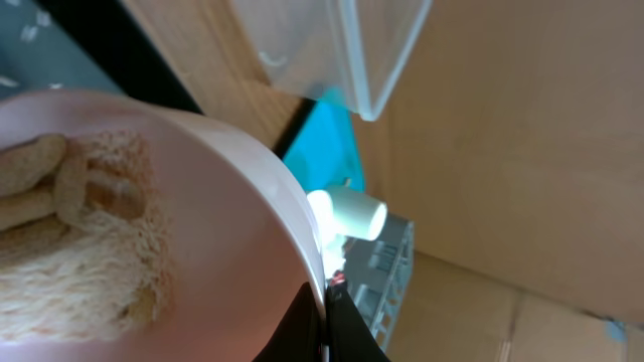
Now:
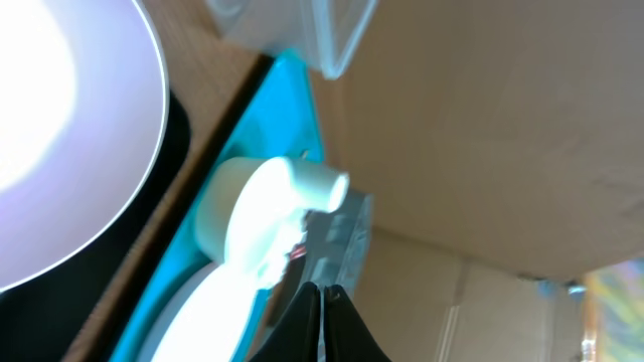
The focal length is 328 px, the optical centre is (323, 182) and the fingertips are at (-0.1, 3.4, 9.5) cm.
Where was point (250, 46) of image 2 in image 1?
[295, 90]
